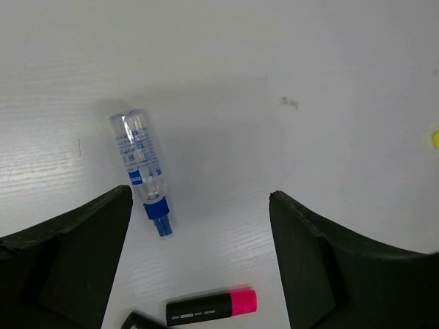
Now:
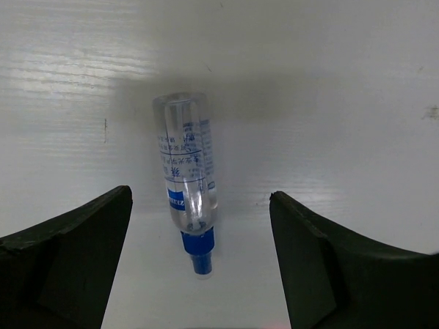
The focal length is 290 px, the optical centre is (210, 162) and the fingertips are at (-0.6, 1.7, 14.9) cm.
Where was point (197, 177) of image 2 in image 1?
[147, 163]
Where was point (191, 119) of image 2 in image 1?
[136, 126]
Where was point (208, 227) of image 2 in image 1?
[161, 196]
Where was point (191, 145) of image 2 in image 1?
[139, 143]
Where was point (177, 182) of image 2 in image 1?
[133, 164]
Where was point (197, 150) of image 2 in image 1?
[144, 146]
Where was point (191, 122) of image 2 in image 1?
[136, 128]
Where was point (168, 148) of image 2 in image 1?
[123, 143]
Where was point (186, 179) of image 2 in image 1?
[139, 162]
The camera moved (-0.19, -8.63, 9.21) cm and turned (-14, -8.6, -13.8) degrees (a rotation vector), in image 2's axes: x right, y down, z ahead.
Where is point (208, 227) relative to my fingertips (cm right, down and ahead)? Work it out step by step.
Match in image 1: (161, 196)
Lens distortion: small
Without the rotation = (161, 196) rotated by (14, 8.6, 13.8) degrees = (207, 118)
Shift in y = 118 - 227 = -109 px
Pixels from centre = 118 - 162 = -44 px
Depth = (focal length * move down - pixels from centre * move ahead) / shift = (290 * (-8.63) - (-44) * 9.21) / (-109) = (-2502.7 - (-405.24)) / (-109) = -2097.46 / (-109) = 19.2 cm
Right of the camera = (x - centre x) * depth / focal length = (208 - 210) * 19.2 / 290 = -0.1 cm
Down from the camera = (y - centre y) * depth / focal length = (227 - 162) * 19.2 / 290 = 4.3 cm
Offset = (right, down, depth) - fingertips = (-0.1, 4.3, 19.2) - (-0.6, 1.7, 14.9) = (0.5, 2.6, 4.3) cm
Would the fingertips close on that exact spot? no
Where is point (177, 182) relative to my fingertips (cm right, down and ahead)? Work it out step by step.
Match in image 1: (133, 164)
Lens distortion: small
Without the rotation = (133, 164) rotated by (14, 8.6, 13.8) degrees = (186, 80)
Shift in y = 80 - 182 = -102 px
Pixels from centre = 80 - 162 = -82 px
Depth = (focal length * move down - pixels from centre * move ahead) / shift = (290 * (-8.63) - (-82) * 9.21) / (-102) = (-2502.7 - (-755.22)) / (-102) = -1747.48 / (-102) = 17.1 cm
Right of the camera = (x - centre x) * depth / focal length = (177 - 210) * 17.1 / 290 = -1.9 cm
Down from the camera = (y - centre y) * depth / focal length = (182 - 162) * 17.1 / 290 = 1.2 cm
Offset = (right, down, depth) - fingertips = (-1.9, 1.2, 17.1) - (-0.6, 1.7, 14.9) = (-1.3, -0.5, 2.2) cm
Would the fingertips close on that exact spot? no
